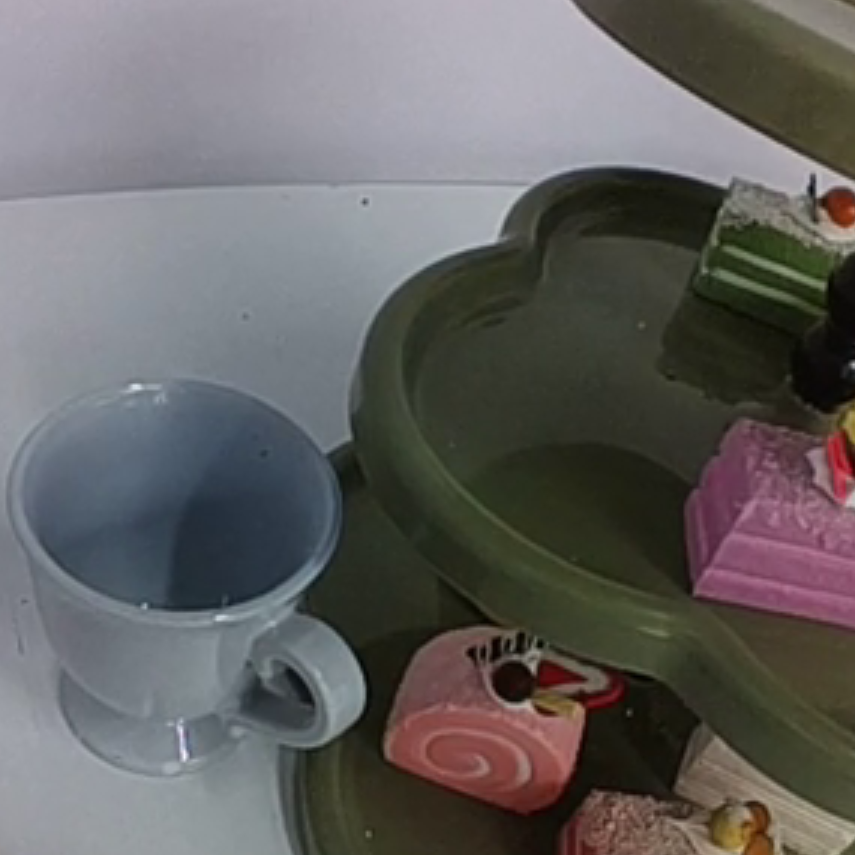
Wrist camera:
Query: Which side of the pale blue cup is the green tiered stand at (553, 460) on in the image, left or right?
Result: right
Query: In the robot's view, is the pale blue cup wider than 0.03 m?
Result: yes
